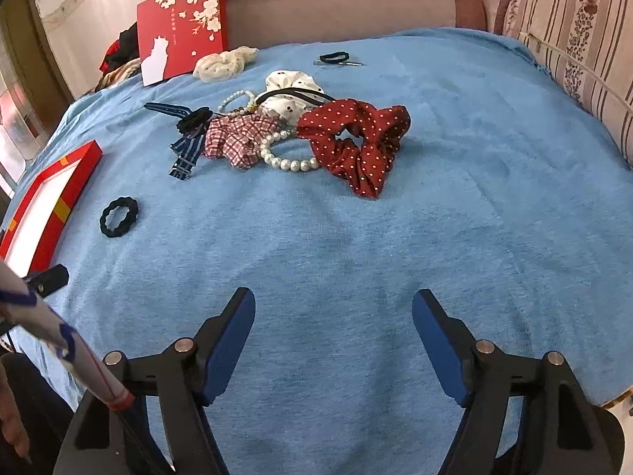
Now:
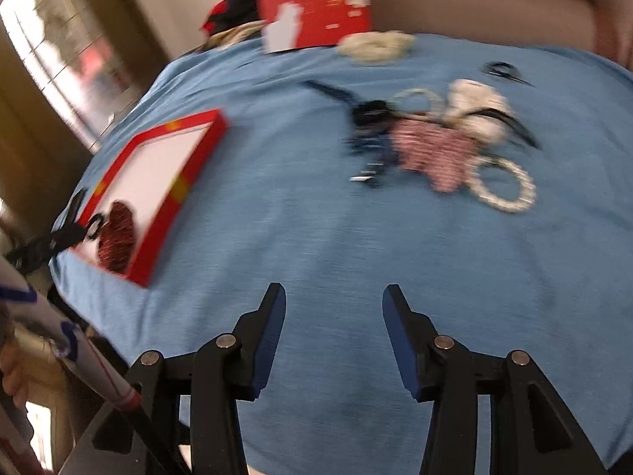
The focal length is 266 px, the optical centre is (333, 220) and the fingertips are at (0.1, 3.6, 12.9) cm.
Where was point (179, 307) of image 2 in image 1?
[58, 300]
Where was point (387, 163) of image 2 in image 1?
[198, 155]
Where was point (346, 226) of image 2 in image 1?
[162, 212]
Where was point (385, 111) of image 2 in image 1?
[202, 115]
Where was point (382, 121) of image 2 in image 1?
[201, 123]
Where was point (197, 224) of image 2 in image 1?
[73, 234]
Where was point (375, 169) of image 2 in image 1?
[178, 162]
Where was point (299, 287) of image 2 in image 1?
[124, 264]
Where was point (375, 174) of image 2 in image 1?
[178, 165]
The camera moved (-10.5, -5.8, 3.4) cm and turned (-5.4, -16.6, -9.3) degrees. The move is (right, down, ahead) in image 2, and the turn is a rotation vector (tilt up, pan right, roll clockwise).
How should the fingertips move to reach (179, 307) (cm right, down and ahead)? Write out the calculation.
In image 1: (58, 300)
Lens distortion: significant, but it mostly cancels in the depth
Corrected for the turn = (58, 300) rotated by (5.4, 16.6, 9.3) degrees = (181, 230)
Parallax in y = 230 - 307 = -77 px
Pixels from centre = 230 - 220 = 10 px
Depth = (focal length * move down - pixels from centre * move ahead) / parallax = (266 * (-5.8) - 10 * 3.4) / (-77) = (-1542.8 - 34) / (-77) = -1576.8 / (-77) = 20.5 cm
Right of the camera ≈ -14.1 cm
Down from the camera ≈ 7.9 cm
Offset = (right, down, depth) - fingertips = (-14.1, 7.9, 20.5) - (0.1, 3.6, 12.9) = (-14.2, 4.3, 7.6) cm
Would the fingertips close on that exact spot? no
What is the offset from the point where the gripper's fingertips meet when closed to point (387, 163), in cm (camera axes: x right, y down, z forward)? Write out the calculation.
In image 1: (198, 155)
Lens distortion: too large to triangulate
Estimated depth ≈ 23.2 cm
Right of the camera ≈ 4.8 cm
Down from the camera ≈ -5.2 cm
Offset = (right, down, depth) - fingertips = (4.8, -5.2, 23.2) - (0.1, 3.6, 12.9) = (4.7, -8.8, 10.3) cm
Would the fingertips close on that exact spot? no
